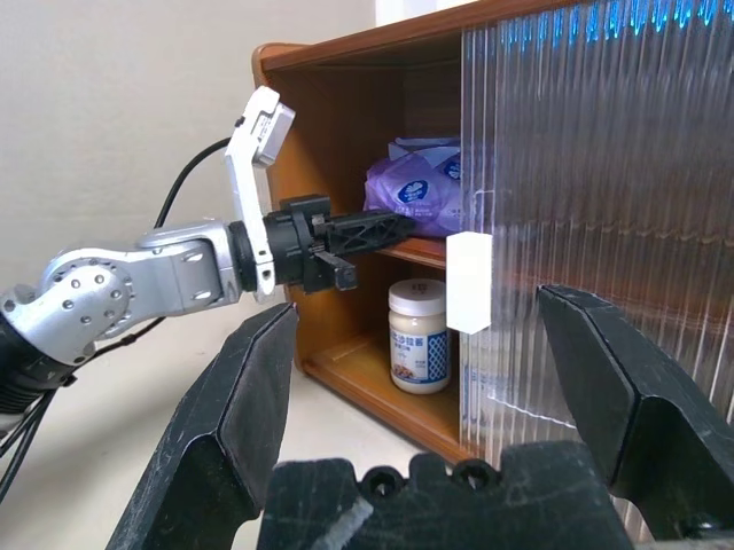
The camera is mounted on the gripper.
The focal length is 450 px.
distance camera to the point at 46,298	0.225 m
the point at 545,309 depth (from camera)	0.106 m
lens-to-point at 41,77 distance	0.586 m
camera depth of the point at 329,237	0.302 m
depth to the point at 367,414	0.386 m
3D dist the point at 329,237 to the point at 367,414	0.169 m
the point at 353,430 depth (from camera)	0.366 m
